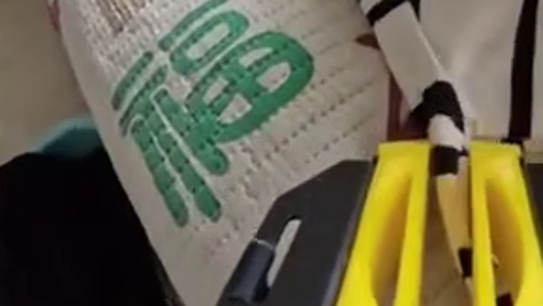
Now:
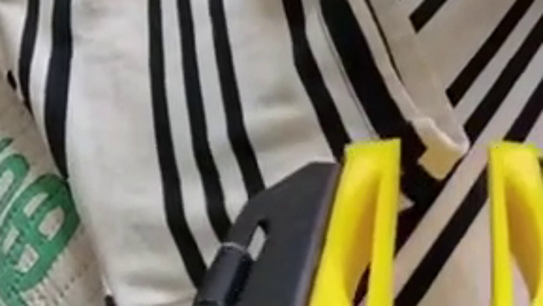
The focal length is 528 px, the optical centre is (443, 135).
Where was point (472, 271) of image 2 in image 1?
out of view
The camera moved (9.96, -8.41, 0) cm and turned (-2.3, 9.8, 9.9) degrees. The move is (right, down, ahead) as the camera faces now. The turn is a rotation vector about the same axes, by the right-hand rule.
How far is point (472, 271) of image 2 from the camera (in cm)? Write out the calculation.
Same point in image 1: out of view, so can't triangulate
Estimated depth ≈ 27.4 cm
